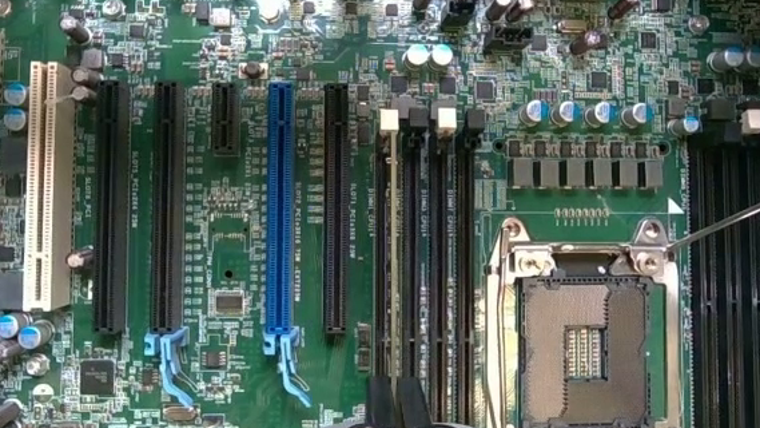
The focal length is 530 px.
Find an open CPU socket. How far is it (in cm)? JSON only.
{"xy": [589, 336], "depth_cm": 20.1}
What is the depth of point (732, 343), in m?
0.204
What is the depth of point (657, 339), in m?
0.204
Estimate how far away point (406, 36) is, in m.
0.204
